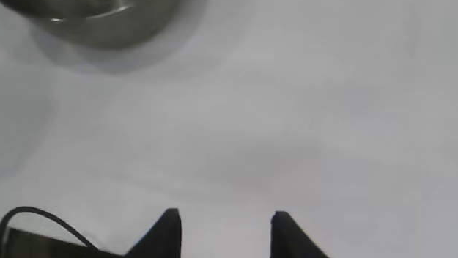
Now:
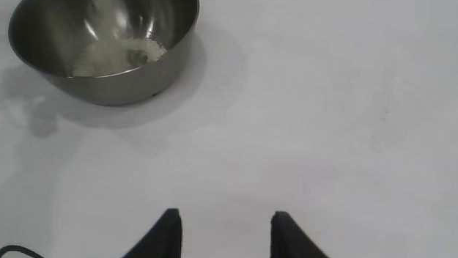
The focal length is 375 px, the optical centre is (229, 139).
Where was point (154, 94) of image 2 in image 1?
[152, 33]
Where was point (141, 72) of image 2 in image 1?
[134, 10]
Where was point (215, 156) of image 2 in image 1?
[224, 101]
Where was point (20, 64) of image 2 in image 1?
out of view
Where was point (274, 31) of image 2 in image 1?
out of view
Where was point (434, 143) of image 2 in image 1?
out of view
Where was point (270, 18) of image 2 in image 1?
out of view
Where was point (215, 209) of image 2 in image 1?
[226, 159]
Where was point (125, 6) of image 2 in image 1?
out of view
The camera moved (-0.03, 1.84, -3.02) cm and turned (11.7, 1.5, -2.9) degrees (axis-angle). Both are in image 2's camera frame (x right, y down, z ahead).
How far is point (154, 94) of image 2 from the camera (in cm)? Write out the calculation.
Same point in image 1: (152, 33)
Lens distortion: small
Without the rotation = (152, 33) rotated by (-11.7, -1.5, 2.9) degrees = (148, 108)
Parallax in y = 108 - 94 = 14 px
Pixels from centre = 108 - 139 = -31 px
Depth = (focal length × move down - pixels from centre × move ahead) / parallax = (375 × 1.84 - (-31) × (-3.02)) / 14 = (690 - 93.62) / 14 = 596.38 / 14 = 42.6 cm
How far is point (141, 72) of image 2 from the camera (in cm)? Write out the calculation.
Same point in image 1: (134, 10)
Lens distortion: small
Without the rotation = (134, 10) rotated by (-11.7, -1.5, 2.9) degrees = (133, 86)
Parallax in y = 86 - 72 = 14 px
Pixels from centre = 86 - 139 = -53 px
Depth = (focal length × move down - pixels from centre × move ahead) / parallax = (375 × 1.84 - (-53) × (-3.02)) / 14 = (690 - 160.06) / 14 = 529.94 / 14 = 37.9 cm
